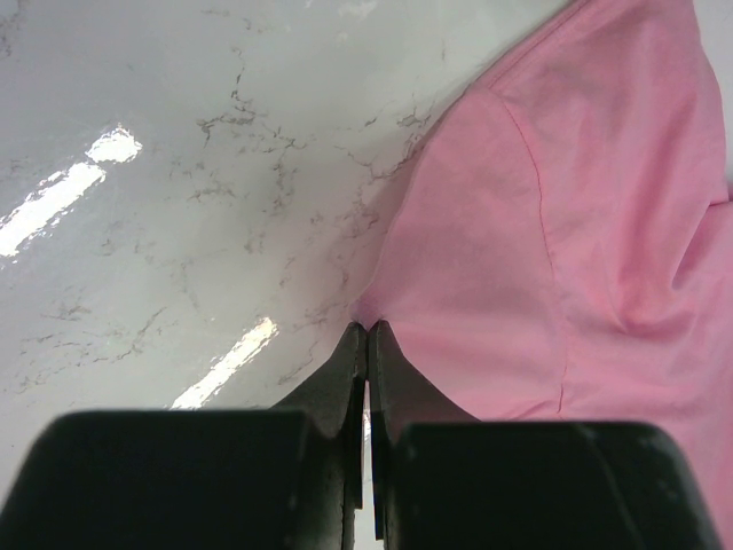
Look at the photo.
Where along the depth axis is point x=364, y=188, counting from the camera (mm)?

Point x=364, y=188 sits about 226mm away.

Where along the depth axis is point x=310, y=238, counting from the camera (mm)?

Point x=310, y=238 sits about 219mm away.

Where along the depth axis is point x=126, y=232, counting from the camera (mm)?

Point x=126, y=232 sits about 184mm away.

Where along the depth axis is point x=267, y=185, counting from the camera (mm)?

Point x=267, y=185 sits about 205mm away.

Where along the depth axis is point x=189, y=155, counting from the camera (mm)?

Point x=189, y=155 sits about 189mm away.

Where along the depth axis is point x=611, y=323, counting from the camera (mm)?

Point x=611, y=323 sits about 312mm away.

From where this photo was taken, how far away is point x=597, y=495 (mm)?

Around 30mm.

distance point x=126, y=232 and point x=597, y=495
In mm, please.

I get 196mm.

